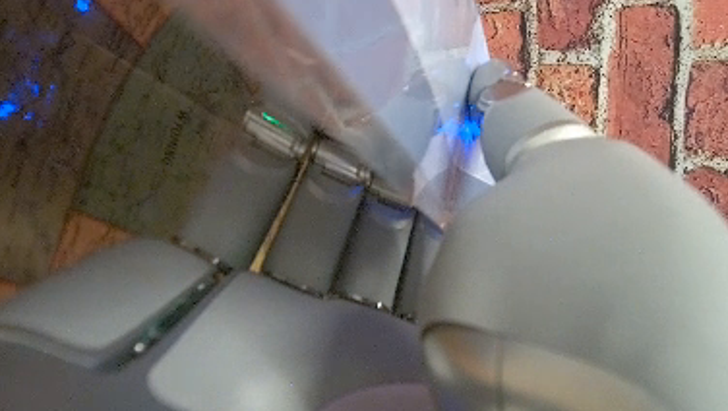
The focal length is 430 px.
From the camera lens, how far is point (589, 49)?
1.293ft

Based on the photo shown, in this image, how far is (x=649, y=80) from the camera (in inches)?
15.10

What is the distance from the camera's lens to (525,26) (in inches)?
16.01

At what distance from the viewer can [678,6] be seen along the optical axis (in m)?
0.370

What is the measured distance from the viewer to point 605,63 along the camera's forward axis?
39.2 centimetres
